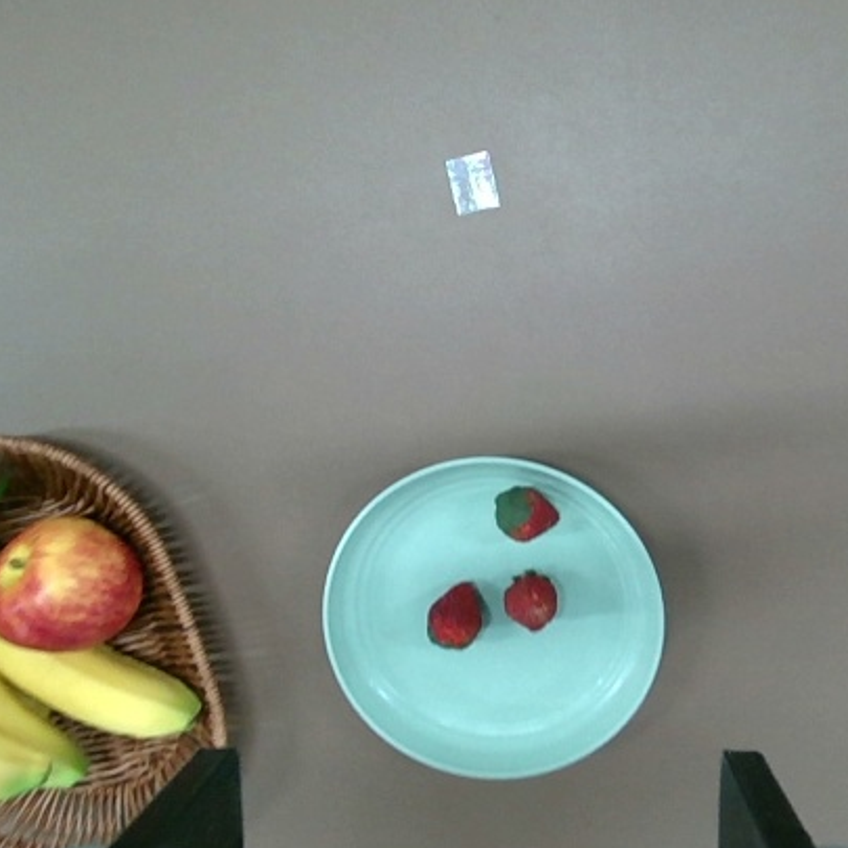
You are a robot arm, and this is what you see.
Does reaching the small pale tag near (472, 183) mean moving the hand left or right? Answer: left
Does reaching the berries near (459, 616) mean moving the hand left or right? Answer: left
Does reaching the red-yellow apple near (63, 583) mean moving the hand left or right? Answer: left
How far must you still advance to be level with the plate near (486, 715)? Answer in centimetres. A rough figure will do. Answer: 33
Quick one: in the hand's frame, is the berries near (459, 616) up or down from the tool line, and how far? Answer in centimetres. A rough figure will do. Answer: down by 5
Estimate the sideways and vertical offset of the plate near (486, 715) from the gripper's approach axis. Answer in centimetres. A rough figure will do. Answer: left by 2, down by 12
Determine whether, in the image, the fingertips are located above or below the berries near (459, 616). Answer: Below
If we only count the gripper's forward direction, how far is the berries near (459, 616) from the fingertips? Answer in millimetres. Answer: 297
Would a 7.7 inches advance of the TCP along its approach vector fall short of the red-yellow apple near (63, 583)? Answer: Yes
